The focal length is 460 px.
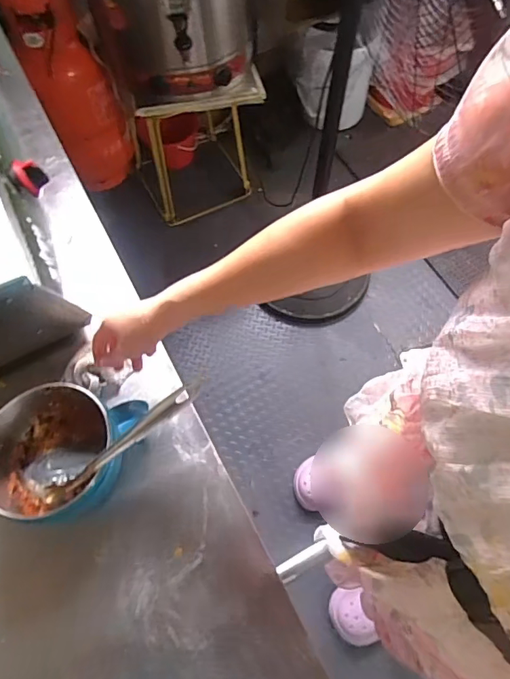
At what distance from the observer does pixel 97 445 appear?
0.583 meters

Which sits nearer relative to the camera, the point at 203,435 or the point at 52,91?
the point at 203,435

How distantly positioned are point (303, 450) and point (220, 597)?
0.761 metres

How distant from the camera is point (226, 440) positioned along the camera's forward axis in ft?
4.250

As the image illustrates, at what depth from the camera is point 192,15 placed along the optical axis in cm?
98.1

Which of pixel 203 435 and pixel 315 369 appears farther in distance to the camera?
pixel 315 369

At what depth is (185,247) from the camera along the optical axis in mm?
1557

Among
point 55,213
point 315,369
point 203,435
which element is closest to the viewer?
point 203,435

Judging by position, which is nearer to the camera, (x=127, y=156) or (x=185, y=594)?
(x=185, y=594)

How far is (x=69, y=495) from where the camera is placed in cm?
51.3

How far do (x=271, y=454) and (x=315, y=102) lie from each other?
1.235m

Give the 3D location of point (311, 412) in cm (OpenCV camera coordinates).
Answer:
(16.2, 19.2, 132.7)

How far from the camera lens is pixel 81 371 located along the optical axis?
0.584 metres

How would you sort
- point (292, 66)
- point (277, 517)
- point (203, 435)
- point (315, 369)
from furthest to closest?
1. point (292, 66)
2. point (315, 369)
3. point (277, 517)
4. point (203, 435)

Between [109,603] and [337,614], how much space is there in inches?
30.64

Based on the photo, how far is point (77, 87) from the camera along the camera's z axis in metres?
1.232

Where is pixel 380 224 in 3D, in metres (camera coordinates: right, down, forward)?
(0.097, -0.091, 0.344)

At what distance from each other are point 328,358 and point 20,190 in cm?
96.6

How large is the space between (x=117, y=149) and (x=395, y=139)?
1068 millimetres

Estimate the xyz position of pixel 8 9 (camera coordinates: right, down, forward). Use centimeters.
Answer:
(-60.9, -82.1, 106.1)

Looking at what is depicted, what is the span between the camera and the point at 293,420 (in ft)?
4.314

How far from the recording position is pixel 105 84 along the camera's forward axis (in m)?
1.235

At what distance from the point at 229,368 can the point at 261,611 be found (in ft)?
2.869
